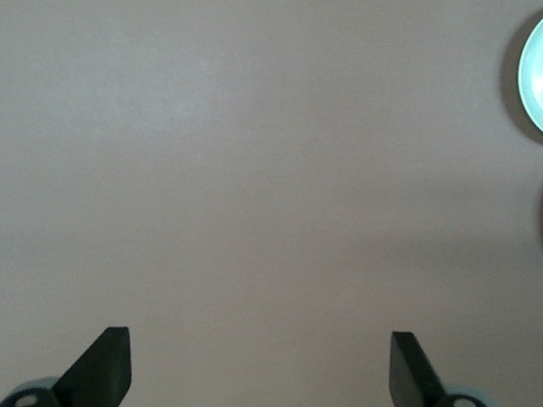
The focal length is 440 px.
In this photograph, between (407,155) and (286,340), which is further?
(286,340)

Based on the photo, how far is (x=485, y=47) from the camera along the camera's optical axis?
0.57 m

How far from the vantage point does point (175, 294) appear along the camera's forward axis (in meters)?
0.66

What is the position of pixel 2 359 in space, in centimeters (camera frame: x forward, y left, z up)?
(69.4, 40.9, -23.7)

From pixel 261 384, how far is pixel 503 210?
1.426ft

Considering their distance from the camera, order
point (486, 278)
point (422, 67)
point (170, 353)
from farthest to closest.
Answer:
point (170, 353) > point (486, 278) > point (422, 67)

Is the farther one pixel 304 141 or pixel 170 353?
pixel 170 353

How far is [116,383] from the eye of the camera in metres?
0.14

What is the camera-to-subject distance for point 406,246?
625mm

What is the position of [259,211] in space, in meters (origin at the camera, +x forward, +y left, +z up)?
(0.630, 0.017, -0.011)

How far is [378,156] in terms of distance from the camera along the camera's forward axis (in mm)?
606

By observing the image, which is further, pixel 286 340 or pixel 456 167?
pixel 286 340

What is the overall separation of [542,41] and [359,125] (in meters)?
0.26

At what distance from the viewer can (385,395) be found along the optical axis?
66.4 centimetres

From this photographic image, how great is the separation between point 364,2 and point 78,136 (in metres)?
0.44

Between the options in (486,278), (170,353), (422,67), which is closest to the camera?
(422,67)

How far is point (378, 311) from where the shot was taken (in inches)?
25.31

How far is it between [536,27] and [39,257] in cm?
75.5

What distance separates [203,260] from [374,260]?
0.807ft

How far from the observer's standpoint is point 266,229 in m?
0.63

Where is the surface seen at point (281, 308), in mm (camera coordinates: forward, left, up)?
(652, -15, -152)

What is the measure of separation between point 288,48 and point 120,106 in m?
0.25

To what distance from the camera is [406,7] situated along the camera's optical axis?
0.57 m
